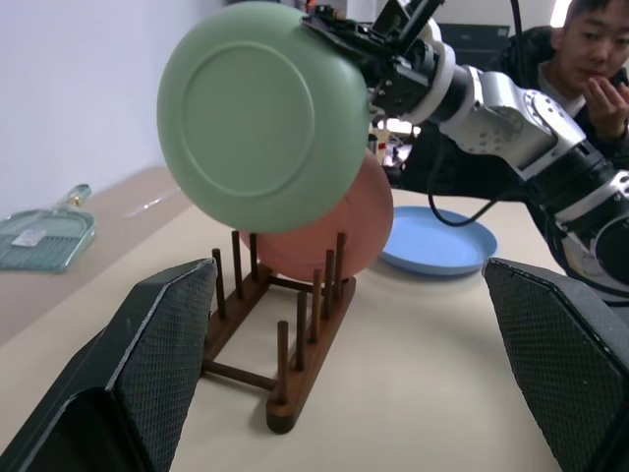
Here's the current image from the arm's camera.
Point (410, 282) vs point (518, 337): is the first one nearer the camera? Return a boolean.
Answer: false
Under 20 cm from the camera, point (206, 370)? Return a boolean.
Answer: false
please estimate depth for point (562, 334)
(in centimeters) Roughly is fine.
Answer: approximately 7 cm
